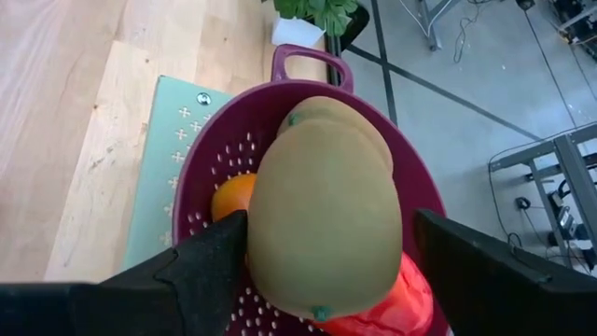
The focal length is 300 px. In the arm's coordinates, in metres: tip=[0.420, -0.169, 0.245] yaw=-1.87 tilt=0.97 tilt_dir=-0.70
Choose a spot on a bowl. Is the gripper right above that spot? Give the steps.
Bowl: pixel (207, 183)
Where the gripper would land: (329, 221)
Offset right in the picture ≈ -0.038 m
Offset up in the picture ≈ 0.021 m
Picture right, in the arm's axes = (cos(yaw), sin(yaw)) = (cos(-1.87), sin(-1.87)) = (-0.295, -0.956)
Picture up, in the arm's axes = (-sin(yaw), cos(yaw)) = (0.956, -0.295)
Move = offset right * picture right + offset up * picture up = -0.038 * (-0.295, -0.956) + 0.021 * (0.956, -0.295) = (0.031, 0.030) m
Target = tip + move = (0.420, -0.169) + (0.031, 0.030) = (0.451, -0.139) m
Distance to move = sqrt(0.031^2 + 0.030^2) = 0.043 m
Lined up (within 0.02 m)? 0.043 >= 0.02, so no
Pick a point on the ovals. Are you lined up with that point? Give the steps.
Ovals: pixel (326, 220)
Where the gripper would land: (329, 221)
Offset right in the picture ≈ -0.012 m
Offset up in the picture ≈ -0.007 m
Picture right, in the arm's axes = (cos(yaw), sin(yaw)) = (cos(-1.87), sin(-1.87)) = (-0.295, -0.956)
Picture up, in the arm's axes = (-sin(yaw), cos(yaw)) = (0.956, -0.295)
Move = offset right * picture right + offset up * picture up = -0.012 * (-0.295, -0.956) + (-0.007) * (0.956, -0.295) = (-0.003, 0.014) m
Target = tip + move = (0.420, -0.169) + (-0.003, 0.014) = (0.417, -0.155) m
Distance to move = sqrt((-0.003)^2 + 0.014^2) = 0.014 m
Lined up (within 0.02 m)? 0.014 < 0.02, so yes
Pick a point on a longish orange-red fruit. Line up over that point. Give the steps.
Longish orange-red fruit: pixel (403, 301)
Where the gripper would land: (329, 221)
Offset right in the picture ≈ 0.046 m
Offset up in the picture ≈ -0.023 m
Picture right, in the arm's axes = (cos(yaw), sin(yaw)) = (cos(-1.87), sin(-1.87)) = (-0.295, -0.956)
Picture up, in the arm's axes = (-sin(yaw), cos(yaw)) = (0.956, -0.295)
Move = offset right * picture right + offset up * picture up = 0.046 * (-0.295, -0.956) + (-0.023) * (0.956, -0.295) = (-0.036, -0.037) m
Target = tip + move = (0.420, -0.169) + (-0.036, -0.037) = (0.384, -0.206) m
Distance to move = sqrt((-0.036)^2 + (-0.037)^2) = 0.052 m
Lined up before the move (within 0.02 m)? 0.052 >= 0.02, so no
